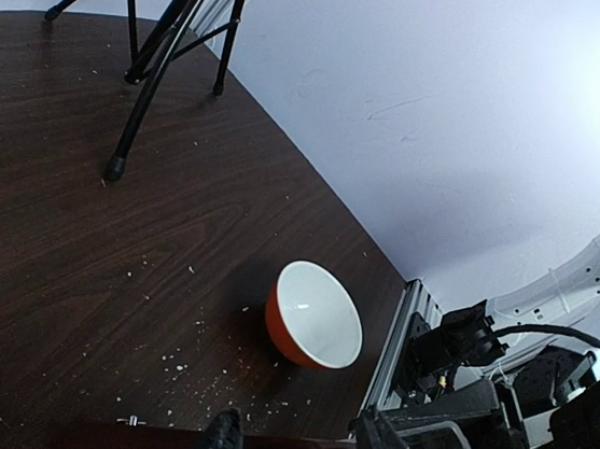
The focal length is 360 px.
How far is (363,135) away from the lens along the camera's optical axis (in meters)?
0.68

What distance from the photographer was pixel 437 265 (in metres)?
0.70

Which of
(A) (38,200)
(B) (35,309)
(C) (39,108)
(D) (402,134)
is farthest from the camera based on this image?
(D) (402,134)

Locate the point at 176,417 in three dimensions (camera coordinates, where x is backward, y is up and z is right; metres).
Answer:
(-0.241, -0.148, -0.096)

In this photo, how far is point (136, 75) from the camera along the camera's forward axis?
1.345 ft

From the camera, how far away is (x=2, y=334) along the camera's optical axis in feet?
0.60

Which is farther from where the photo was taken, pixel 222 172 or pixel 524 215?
pixel 524 215

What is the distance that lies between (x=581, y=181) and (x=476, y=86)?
0.27 metres

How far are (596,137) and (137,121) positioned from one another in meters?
0.72

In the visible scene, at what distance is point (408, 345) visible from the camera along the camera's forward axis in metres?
0.52

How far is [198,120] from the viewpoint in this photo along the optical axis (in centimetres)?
49.8

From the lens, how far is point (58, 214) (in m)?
0.27

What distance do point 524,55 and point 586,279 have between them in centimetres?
40.7

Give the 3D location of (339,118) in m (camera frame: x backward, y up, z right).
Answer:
(-0.690, 0.208, 0.078)

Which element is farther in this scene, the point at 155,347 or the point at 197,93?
the point at 197,93

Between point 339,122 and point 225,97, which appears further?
point 339,122

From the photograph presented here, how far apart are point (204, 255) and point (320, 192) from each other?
0.32 meters

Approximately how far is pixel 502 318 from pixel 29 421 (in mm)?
506

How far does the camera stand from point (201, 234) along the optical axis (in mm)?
378

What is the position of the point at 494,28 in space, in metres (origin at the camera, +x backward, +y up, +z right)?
(-0.520, 0.353, 0.347)

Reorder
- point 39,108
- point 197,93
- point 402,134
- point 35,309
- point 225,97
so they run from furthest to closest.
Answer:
point 402,134, point 225,97, point 197,93, point 39,108, point 35,309

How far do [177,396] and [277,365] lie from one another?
0.387 feet

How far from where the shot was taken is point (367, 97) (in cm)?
65.6
